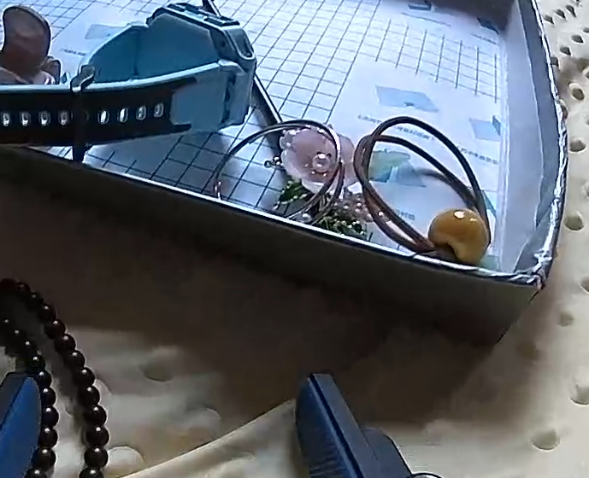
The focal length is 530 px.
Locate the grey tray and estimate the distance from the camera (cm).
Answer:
(203, 221), 13.9 cm

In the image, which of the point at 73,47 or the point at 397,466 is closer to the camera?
the point at 397,466

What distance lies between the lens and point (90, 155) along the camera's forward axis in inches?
7.06

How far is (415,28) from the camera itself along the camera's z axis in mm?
258

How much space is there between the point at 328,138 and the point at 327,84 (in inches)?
2.26

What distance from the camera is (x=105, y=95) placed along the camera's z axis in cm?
13.6

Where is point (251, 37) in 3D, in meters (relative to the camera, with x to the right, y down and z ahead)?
(-0.017, -0.097, 0.240)

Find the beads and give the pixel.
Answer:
(87, 401)

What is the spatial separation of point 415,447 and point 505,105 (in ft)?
0.545

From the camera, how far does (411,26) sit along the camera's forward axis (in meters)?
0.260

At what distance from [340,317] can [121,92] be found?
0.088 metres

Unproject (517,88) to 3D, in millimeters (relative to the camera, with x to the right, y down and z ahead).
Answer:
(105, -67, 219)

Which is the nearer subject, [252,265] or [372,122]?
[252,265]

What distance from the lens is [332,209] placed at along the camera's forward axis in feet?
0.516

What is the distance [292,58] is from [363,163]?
0.285 feet

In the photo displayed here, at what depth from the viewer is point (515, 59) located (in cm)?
23.8

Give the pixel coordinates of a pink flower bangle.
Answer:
(314, 161)

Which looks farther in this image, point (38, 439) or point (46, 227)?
point (46, 227)

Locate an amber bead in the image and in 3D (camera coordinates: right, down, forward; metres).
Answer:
[457, 225], at (0.047, -0.004, 0.144)

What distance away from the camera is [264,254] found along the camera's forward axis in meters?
0.142

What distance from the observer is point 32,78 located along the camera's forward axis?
6.62 inches

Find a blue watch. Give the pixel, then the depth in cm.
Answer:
[124,84], 13.9 cm
